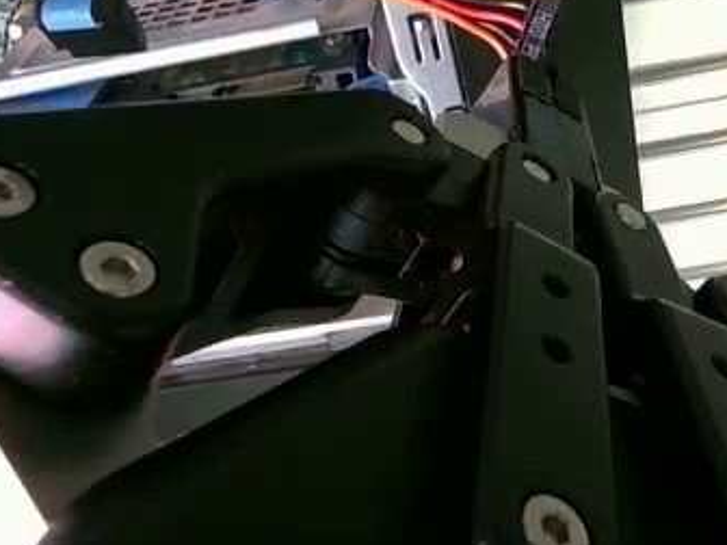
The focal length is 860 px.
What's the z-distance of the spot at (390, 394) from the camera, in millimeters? The depth is 82 millimeters.
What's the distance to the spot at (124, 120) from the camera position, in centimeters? Depth: 9 centimeters.
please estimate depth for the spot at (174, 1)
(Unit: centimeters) Depth: 25 centimeters.
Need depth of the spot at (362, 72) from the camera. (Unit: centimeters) Somewhere near 21 centimeters.
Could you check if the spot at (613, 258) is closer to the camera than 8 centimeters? No.
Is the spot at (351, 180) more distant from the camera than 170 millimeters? No.
